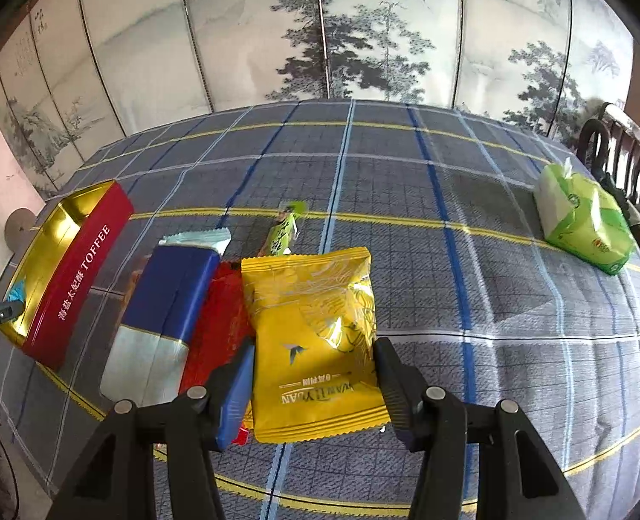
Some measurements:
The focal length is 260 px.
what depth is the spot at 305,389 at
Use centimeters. Approx. 9.6 cm.
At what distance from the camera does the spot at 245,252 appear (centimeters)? Approx. 21.0 cm.
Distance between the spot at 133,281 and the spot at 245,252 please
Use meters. Approx. 0.101 m.
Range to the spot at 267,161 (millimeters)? Approx. 301 mm.
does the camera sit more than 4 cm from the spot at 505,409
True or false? True.
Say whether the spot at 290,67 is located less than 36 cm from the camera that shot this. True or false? False.
